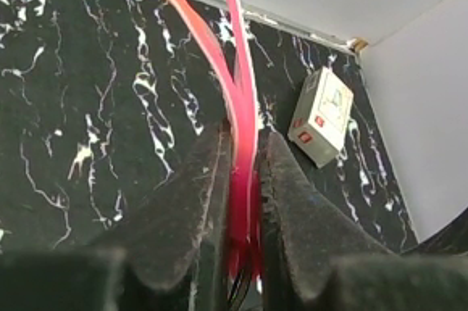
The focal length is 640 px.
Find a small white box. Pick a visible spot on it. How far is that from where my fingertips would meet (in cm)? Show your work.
Where the fingertips would meet: at (245, 147), depth: about 14.9 cm
Small white box: at (323, 107), depth: about 71.6 cm
Forward = object depth - fingertip depth = 71.6 - 14.9 = 56.7 cm
Right of the fingertips: about 8.1 cm
Down from the fingertips: about 2.7 cm
Total distance = sqrt(forward^2 + right^2 + down^2) = sqrt(56.7^2 + 8.1^2 + 2.7^2) = 57.3 cm
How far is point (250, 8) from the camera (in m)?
0.79
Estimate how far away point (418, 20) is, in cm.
91.9
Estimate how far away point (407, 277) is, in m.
0.03
